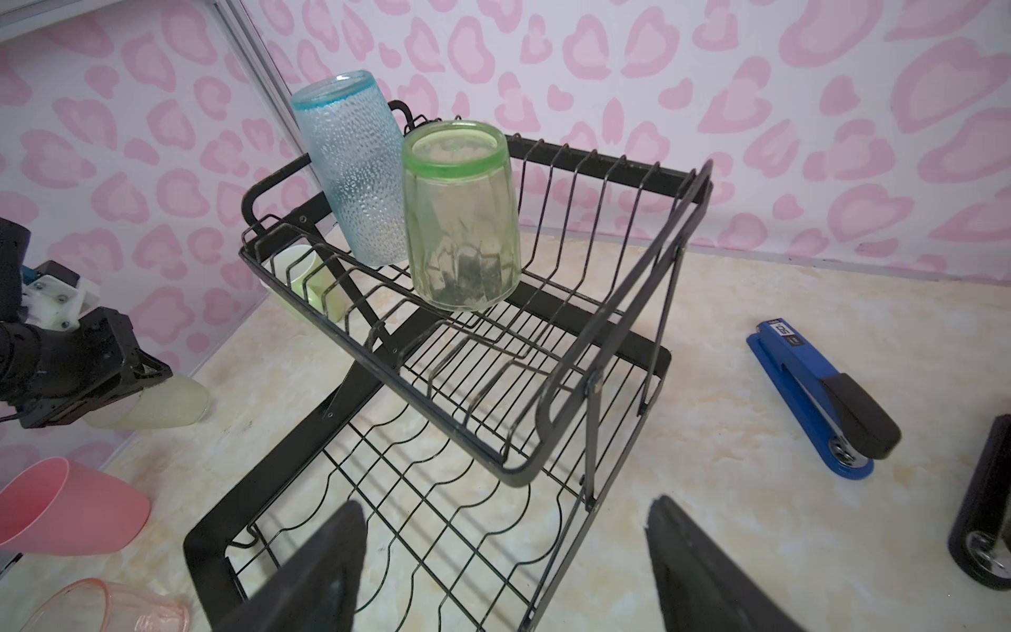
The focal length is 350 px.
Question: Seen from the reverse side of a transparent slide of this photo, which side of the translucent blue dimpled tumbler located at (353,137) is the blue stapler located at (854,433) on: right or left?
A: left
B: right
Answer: A: left

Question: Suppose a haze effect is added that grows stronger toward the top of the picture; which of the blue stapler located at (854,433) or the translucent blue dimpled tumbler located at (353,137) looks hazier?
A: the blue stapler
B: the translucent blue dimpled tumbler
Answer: B: the translucent blue dimpled tumbler

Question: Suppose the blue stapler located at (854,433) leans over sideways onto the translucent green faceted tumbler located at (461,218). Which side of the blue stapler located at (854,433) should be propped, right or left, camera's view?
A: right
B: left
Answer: B: left

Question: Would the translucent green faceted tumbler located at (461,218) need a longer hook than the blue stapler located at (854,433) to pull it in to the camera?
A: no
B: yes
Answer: A: no

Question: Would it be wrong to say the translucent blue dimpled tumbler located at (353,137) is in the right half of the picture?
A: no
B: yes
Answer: B: yes

